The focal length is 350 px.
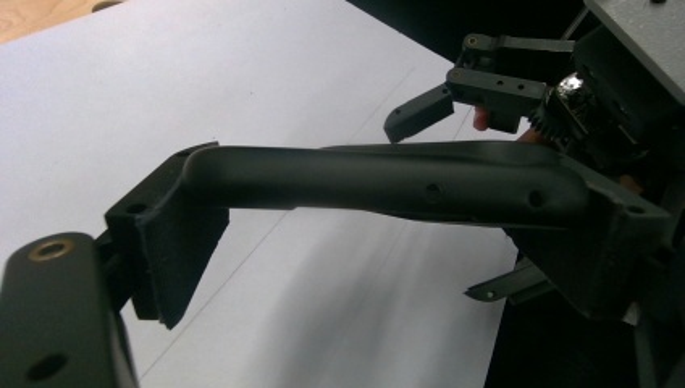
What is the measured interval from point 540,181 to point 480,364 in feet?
0.825

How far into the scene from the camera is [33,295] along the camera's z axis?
0.055 metres

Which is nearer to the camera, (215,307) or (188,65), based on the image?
(215,307)

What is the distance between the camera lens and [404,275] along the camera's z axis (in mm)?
296

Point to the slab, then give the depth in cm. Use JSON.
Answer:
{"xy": [322, 257], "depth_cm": 28.4}

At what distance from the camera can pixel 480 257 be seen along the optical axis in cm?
32.9

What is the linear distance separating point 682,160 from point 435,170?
138mm

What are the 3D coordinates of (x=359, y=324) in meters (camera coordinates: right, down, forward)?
(0.014, 0.098, 0.262)

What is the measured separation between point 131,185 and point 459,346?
0.289 metres

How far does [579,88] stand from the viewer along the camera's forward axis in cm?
16.2

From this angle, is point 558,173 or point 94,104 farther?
point 94,104

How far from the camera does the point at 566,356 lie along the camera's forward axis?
0.276m

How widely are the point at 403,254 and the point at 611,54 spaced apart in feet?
0.678

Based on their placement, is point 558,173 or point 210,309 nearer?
point 558,173

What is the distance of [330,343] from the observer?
0.249 m

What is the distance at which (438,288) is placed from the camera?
298 millimetres

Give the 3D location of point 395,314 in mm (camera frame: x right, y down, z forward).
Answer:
(43, 95, 274)

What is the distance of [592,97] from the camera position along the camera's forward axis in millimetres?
159
